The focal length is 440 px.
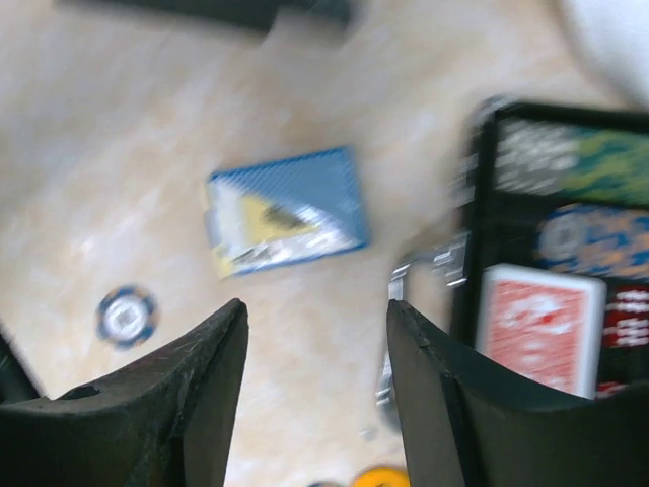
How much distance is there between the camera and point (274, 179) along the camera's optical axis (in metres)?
0.269

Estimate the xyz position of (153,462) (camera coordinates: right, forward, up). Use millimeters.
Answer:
(-27, 70, -35)

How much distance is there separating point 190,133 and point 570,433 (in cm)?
29.1

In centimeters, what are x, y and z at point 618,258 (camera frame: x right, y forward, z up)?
(16.0, 23.5, -0.8)

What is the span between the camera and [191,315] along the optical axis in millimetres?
289

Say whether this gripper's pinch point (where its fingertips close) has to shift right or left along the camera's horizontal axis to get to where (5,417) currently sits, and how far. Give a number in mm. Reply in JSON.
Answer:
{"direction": "left", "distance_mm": 29}

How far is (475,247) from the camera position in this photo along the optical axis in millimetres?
246

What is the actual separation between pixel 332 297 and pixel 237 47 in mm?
180

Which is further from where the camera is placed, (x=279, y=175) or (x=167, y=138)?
(x=167, y=138)

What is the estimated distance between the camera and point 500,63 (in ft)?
0.943

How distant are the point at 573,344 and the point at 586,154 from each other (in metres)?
0.107

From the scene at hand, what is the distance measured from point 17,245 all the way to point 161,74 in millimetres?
151

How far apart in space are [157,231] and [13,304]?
0.110m

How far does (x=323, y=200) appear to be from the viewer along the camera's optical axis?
0.876 ft

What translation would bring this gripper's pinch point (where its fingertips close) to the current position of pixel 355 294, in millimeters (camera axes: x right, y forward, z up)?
(22, 136, -12)

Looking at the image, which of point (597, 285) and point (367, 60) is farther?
point (367, 60)

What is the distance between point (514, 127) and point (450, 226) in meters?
0.072

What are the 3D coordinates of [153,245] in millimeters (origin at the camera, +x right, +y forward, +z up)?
(-114, 293, -1)

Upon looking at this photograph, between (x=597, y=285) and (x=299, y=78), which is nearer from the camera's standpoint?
(x=597, y=285)

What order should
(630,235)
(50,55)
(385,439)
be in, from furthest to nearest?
(50,55)
(385,439)
(630,235)

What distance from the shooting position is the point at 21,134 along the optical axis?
0.301 metres

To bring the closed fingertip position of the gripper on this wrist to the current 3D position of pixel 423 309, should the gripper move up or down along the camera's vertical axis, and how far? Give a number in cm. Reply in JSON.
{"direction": "down", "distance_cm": 2.1}

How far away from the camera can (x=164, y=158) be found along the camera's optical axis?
11.63 inches

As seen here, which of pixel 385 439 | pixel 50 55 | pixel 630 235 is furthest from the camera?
pixel 50 55

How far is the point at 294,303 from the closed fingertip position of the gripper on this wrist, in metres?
0.140

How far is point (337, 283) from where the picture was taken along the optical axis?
28.5 centimetres

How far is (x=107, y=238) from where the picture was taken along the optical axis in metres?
0.295
